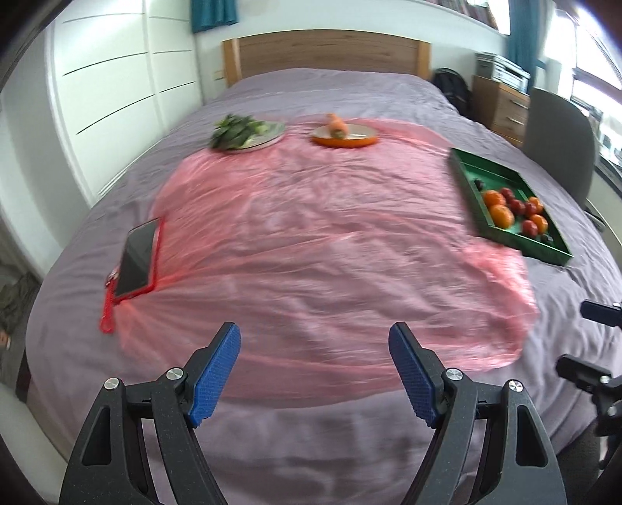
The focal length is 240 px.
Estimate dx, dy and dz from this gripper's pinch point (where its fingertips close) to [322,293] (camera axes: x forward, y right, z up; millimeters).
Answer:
(108, 11, 4)

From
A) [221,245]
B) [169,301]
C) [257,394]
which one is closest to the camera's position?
[257,394]

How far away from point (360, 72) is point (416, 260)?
1.518 m

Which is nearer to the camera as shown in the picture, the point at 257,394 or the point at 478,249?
the point at 257,394

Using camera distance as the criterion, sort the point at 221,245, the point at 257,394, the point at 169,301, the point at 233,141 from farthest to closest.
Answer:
the point at 233,141
the point at 221,245
the point at 169,301
the point at 257,394

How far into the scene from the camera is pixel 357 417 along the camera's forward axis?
15.5 centimetres

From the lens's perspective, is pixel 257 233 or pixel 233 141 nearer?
pixel 257 233

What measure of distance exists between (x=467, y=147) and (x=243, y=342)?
77.3cm

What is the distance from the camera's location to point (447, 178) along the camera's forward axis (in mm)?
392

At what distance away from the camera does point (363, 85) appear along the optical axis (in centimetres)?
107.0

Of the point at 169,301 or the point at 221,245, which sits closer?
the point at 169,301

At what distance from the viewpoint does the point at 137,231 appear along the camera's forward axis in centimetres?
33.7

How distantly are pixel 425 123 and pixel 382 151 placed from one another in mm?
431

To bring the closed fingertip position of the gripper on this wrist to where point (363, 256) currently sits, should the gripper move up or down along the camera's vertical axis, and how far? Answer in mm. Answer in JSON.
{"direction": "up", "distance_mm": 41}

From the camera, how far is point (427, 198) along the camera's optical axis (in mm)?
341

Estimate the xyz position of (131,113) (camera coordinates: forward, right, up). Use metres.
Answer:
(0.777, -0.926, 0.767)

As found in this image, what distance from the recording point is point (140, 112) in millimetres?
844

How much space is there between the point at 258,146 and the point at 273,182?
0.625ft

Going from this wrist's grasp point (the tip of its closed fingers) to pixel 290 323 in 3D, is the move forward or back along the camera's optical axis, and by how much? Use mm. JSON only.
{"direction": "forward", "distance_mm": 88}

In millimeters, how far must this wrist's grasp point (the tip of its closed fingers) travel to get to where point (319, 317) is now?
93

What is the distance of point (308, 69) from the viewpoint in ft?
3.895

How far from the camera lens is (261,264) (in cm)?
26.9

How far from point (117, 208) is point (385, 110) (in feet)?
3.089

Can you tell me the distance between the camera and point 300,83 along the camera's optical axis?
111.3 cm

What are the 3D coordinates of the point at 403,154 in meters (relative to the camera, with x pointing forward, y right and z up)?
(0.453, 0.199, 0.233)

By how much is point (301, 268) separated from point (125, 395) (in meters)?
0.216

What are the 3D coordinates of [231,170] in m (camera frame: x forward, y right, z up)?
(0.416, -0.154, 0.176)
